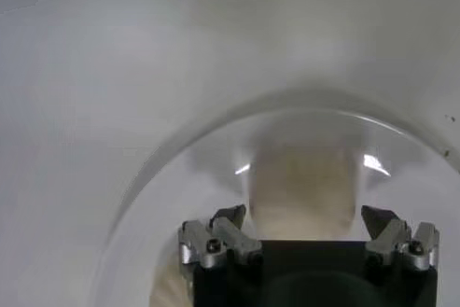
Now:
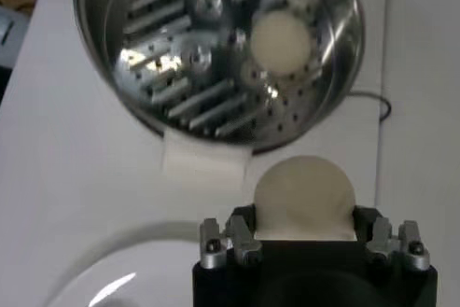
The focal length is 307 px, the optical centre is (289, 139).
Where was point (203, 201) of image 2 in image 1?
[341, 40]
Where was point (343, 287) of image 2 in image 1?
on the gripper
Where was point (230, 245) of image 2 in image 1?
on the gripper
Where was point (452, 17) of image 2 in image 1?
out of view
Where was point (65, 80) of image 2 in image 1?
out of view
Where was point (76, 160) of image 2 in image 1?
out of view
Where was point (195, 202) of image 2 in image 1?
[327, 44]
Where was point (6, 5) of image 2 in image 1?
out of view
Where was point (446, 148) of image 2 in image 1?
out of view
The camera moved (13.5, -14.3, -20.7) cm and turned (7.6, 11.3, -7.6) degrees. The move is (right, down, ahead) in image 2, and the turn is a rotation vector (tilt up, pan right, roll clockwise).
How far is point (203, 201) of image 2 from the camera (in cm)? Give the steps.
In image 1: (341, 40)
Lens distortion: small
With the camera's turn undone = (341, 40) rotated by (-7.6, -11.3, 7.6) degrees = (289, 88)
Shift in y = 88 - 201 = -113 px
Pixels from centre = 88 - 139 = -51 px
Depth = (focal length * move down - pixels from centre * move ahead) / shift = (307 * (-14.3) - (-51) * (-20.7)) / (-113) = (-4390.1 - 1055.7) / (-113) = -5445.8 / (-113) = 48.2 cm
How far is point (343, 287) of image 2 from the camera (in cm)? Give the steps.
In image 1: it moves with the camera, so can't triangulate
Depth: about 13.0 cm
